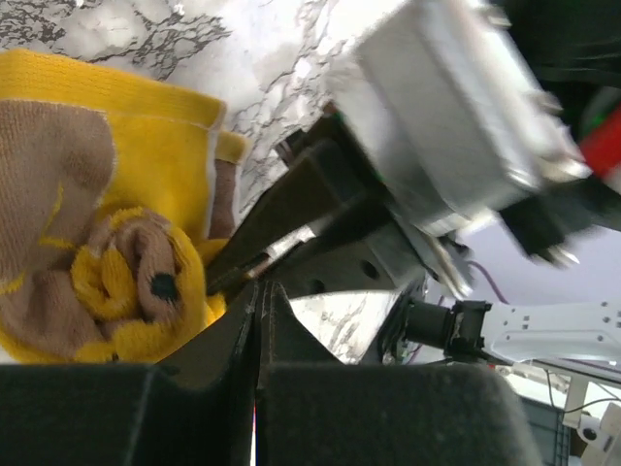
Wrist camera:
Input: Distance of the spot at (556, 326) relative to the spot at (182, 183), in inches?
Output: 17.0 inches
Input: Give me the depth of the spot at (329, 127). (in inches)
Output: 5.3 inches
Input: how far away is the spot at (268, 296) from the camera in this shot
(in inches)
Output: 4.9 inches
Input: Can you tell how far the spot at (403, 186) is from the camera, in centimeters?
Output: 9.0 centimeters
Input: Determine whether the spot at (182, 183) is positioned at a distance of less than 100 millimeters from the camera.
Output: no
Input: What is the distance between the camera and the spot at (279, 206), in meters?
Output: 0.156 meters
